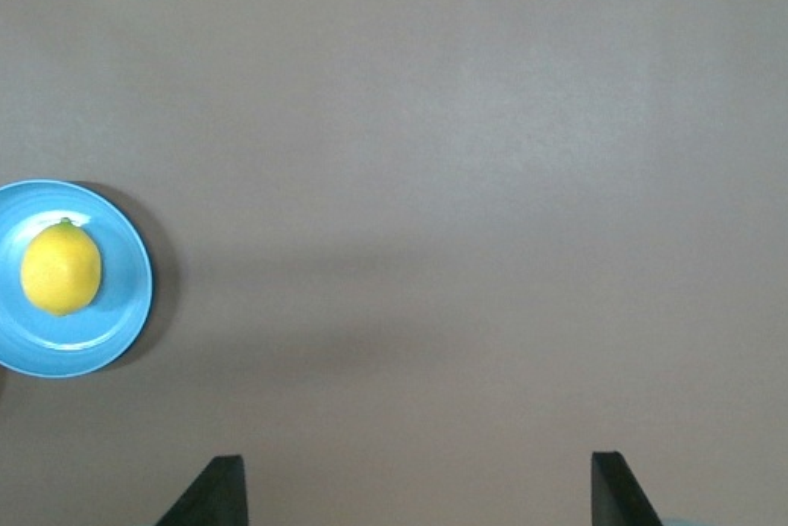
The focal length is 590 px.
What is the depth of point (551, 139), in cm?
60.4
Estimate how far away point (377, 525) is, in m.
0.648
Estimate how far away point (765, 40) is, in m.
0.599
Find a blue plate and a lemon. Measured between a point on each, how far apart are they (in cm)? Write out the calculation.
Blue plate: at (35, 342), depth ≈ 60.2 cm
Lemon: at (63, 259), depth ≈ 54.1 cm
Offset across the image ≈ 11.2 cm
Depth offset = 60.2 - 54.1 = 6.1 cm
Distance = √(offset across the image² + depth offset²) = √(11.2² + 6.1²) = 12.8 cm
